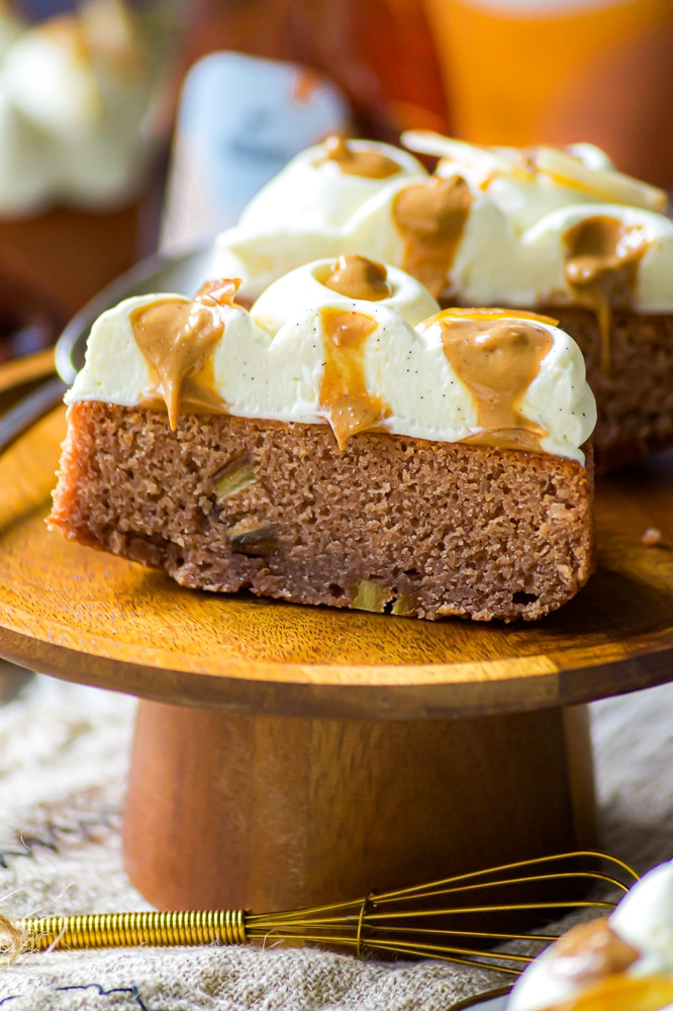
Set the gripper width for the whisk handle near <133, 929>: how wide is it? 0.2 in.
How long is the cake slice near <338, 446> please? 3.7 in.
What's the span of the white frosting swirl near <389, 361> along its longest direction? 3.6 in.
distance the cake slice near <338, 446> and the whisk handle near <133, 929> 3.7 in.
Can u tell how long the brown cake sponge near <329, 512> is 3.9 in.
